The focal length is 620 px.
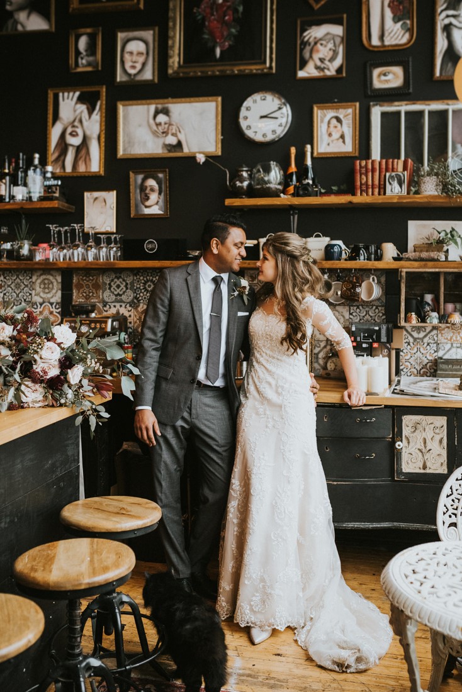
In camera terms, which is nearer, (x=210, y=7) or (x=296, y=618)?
(x=296, y=618)

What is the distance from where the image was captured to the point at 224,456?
310 centimetres

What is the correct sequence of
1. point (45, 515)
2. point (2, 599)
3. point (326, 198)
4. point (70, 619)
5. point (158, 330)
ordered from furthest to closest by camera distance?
point (326, 198)
point (158, 330)
point (45, 515)
point (70, 619)
point (2, 599)

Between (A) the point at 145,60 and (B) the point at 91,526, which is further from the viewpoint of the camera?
(A) the point at 145,60

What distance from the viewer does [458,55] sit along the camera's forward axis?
159 inches

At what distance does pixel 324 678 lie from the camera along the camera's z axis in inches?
97.6

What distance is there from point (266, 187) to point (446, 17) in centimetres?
162

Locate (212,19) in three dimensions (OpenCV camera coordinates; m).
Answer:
(-0.13, -2.26, 4.28)

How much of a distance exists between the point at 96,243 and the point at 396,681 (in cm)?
339

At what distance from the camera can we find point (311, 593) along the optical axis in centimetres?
285

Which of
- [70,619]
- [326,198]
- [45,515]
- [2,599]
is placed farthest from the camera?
[326,198]

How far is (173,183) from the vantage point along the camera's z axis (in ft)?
14.5

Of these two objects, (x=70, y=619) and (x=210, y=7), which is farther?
(x=210, y=7)

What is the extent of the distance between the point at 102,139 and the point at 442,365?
287 centimetres

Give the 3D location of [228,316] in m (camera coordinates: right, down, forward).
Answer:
(-0.01, -0.15, 3.17)

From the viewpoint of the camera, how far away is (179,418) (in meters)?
3.03

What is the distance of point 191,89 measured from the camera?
4.38 meters

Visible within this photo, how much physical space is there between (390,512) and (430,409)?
621 millimetres

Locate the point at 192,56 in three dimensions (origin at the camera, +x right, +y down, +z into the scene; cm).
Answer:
(-27, -203, 432)

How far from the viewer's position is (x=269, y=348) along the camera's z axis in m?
2.99

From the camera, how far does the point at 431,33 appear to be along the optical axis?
4070 mm

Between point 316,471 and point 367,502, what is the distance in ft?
2.25

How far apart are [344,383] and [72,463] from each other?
78.4 inches
